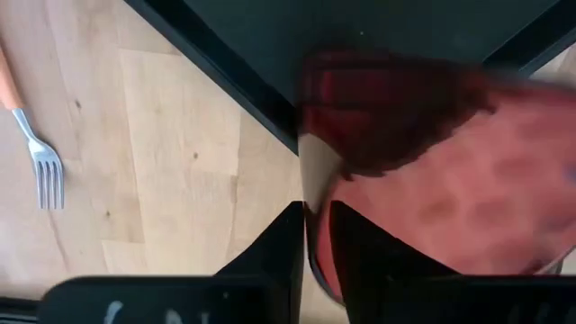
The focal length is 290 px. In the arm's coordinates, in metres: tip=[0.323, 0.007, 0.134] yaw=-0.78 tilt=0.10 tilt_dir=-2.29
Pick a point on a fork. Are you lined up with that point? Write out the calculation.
Fork: pixel (49, 171)
Spot straight below the gripper: (303, 117)
Offset right in the picture ~ -0.227 m
Offset up in the picture ~ -0.050 m
Picture right, in the arm's axes = (cos(yaw), sin(yaw)) = (cos(-0.78), sin(-0.78)) = (0.711, -0.703)
Picture up, in the arm's axes = (-sin(yaw), cos(yaw)) = (0.703, 0.711)
Move = offset right * picture right + offset up * picture up = -0.227 * (0.711, -0.703) + (-0.050) * (0.703, 0.711) = (-0.197, 0.124) m
Goal = tip + move = (0.323, 0.007) + (-0.197, 0.124) = (0.126, 0.131) m
Distance to move = sqrt((-0.197)**2 + 0.124**2) = 0.233 m
Lined up (within 0.02 m)? 0.233 >= 0.02, so no
